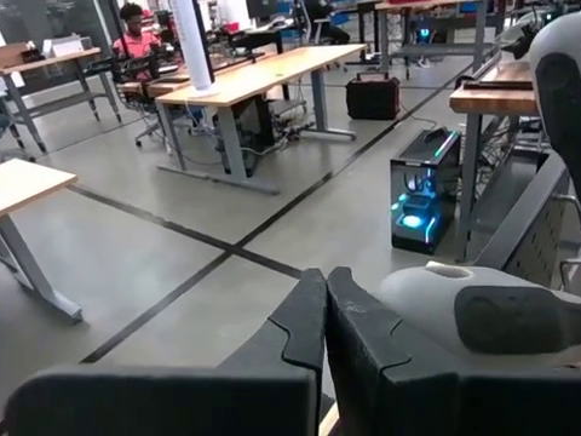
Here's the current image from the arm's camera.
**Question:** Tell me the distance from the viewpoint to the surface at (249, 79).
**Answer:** 286.3 cm, roughly.

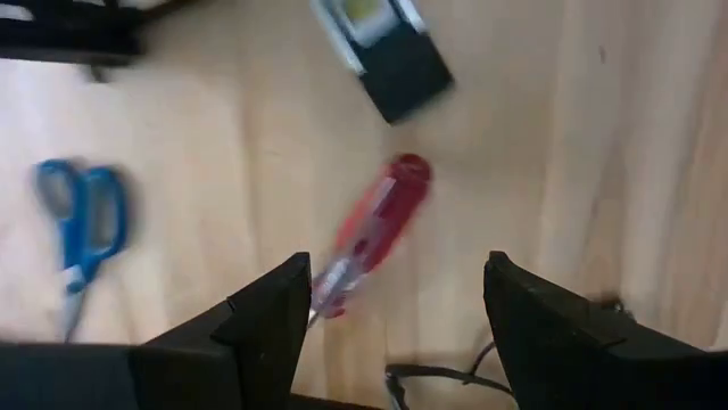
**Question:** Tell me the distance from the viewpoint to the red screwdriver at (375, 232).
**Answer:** 20.1 cm, roughly.

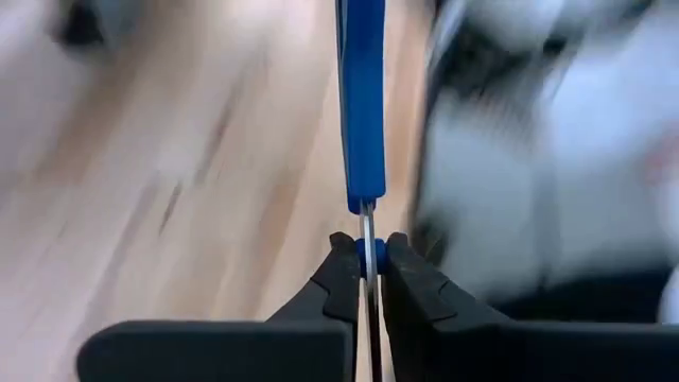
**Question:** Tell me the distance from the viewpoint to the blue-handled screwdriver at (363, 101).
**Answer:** 9.2 cm, roughly.

